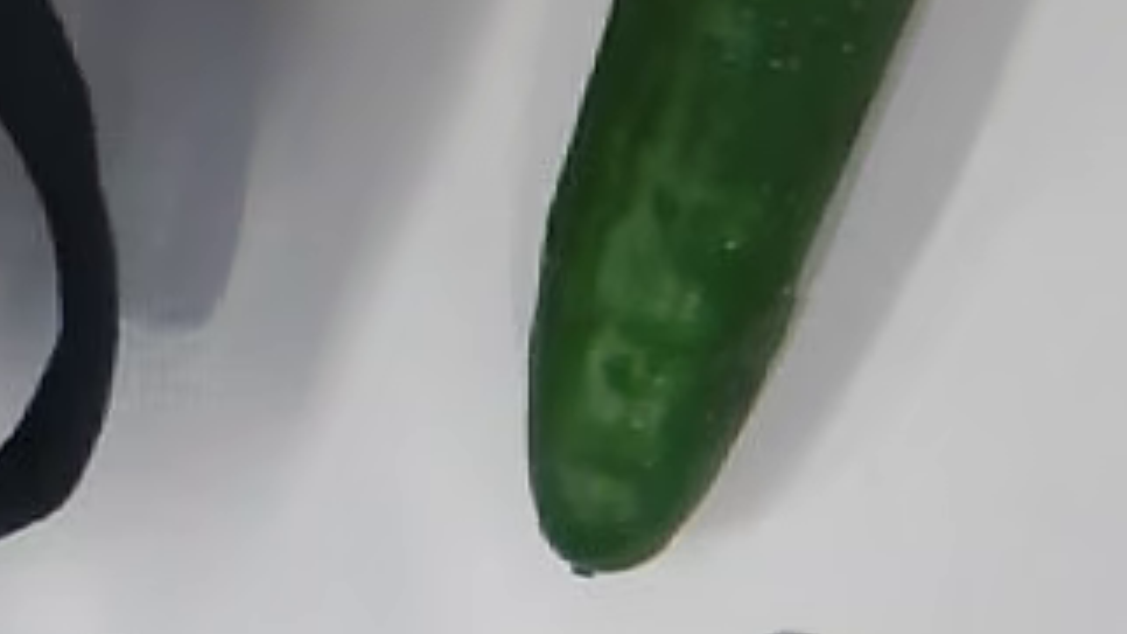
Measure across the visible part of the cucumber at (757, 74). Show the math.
Real span ≈ 4.1 cm
Opposite edges: (615, 17), (864, 118)
Span in pixels = √((864 - 615)² + (118 - 17)²) = 269 px
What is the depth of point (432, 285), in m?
0.307
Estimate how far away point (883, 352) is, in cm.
28.3
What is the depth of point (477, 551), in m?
0.315
